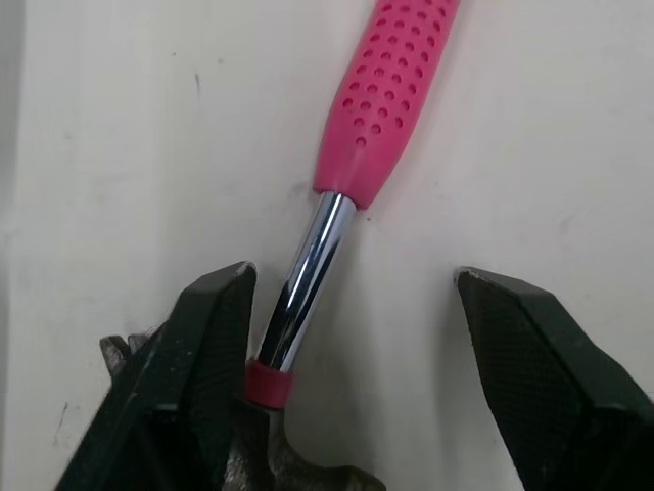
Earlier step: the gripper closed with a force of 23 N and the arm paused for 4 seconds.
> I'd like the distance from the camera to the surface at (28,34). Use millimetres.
128 millimeters
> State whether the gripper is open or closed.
The gripper is open, with a wide gap between its two fingers.
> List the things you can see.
A tool with a pink dimpled grip, a shiny metal shaft and a dark metal end, plus two black gripper fingers, over a whitish surface.
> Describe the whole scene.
A tool with a pink dimpled grip and a shiny metal shaft lies on a scuffed whitish surface. Its dark metal end is at the bottom of the view, partly hidden by the left one of two black gripper fingers.
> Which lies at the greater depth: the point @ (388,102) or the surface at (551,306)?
the point @ (388,102)
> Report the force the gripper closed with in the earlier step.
23 N
